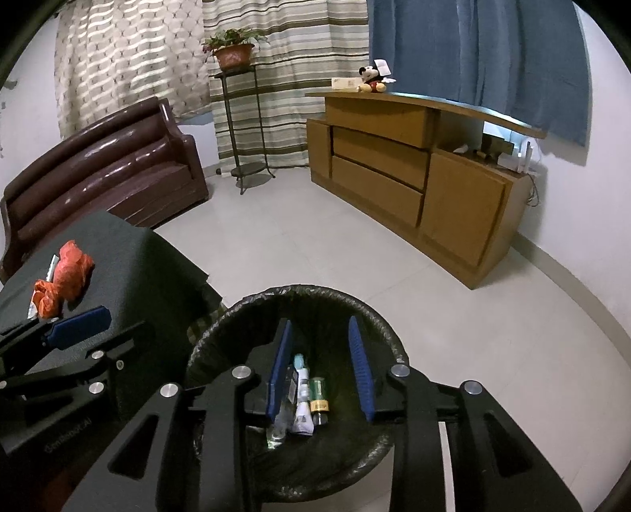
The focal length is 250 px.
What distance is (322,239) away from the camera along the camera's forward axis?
122.3 cm

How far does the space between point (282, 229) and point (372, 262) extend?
53.0 centimetres

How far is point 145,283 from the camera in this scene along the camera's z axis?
8.37 inches

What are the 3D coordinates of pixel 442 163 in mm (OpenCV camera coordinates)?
(459, -342, 759)

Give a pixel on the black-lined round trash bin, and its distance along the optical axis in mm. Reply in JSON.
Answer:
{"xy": [220, 328], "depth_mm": 282}

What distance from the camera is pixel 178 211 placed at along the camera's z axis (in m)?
1.589

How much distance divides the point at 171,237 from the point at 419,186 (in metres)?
1.441

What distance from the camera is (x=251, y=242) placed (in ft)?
4.138

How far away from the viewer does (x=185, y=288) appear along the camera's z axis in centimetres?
31.3

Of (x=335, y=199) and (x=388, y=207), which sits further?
(x=335, y=199)

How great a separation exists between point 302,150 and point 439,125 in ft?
4.634

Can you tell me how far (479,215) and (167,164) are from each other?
204.0cm

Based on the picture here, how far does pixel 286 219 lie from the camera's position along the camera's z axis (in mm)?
1403

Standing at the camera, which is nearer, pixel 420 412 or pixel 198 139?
pixel 420 412

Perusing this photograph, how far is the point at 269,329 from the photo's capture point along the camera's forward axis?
31.6 centimetres

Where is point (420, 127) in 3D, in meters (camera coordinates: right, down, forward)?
(0.379, -0.473, 0.748)

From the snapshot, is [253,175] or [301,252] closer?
[301,252]

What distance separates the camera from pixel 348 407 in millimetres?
248
